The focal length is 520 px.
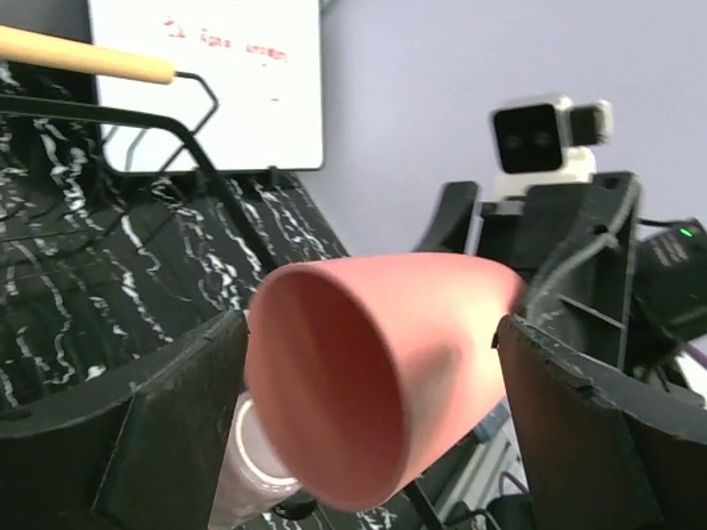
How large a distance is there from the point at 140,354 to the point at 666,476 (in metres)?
0.48

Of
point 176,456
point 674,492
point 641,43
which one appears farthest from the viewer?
point 641,43

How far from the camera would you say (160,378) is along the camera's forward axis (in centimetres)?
9.5

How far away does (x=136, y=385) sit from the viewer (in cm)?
9.1

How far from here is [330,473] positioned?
0.17m

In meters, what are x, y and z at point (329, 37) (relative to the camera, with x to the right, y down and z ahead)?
(-0.040, -0.384, 0.875)

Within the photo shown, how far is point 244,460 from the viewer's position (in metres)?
0.36

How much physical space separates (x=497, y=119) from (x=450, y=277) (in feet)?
0.54

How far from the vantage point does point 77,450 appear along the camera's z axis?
0.220 feet

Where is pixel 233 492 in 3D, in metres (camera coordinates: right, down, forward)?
(-0.083, 0.158, 0.365)

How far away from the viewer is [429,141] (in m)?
0.83

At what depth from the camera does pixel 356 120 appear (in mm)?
886

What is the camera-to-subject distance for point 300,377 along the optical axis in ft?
0.63

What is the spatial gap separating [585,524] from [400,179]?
2.644 feet

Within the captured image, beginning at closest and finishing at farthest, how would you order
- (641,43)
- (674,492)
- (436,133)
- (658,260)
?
(674,492), (658,260), (641,43), (436,133)

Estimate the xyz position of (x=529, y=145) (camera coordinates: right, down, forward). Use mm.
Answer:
(104, -70, 300)

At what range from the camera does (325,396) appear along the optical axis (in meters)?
0.20

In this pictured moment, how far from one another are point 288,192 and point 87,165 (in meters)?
0.31

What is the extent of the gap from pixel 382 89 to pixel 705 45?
456mm

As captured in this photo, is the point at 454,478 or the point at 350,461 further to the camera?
the point at 454,478

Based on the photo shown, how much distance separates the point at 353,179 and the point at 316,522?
0.57 metres

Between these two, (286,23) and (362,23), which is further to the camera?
(362,23)

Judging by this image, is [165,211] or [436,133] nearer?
[165,211]
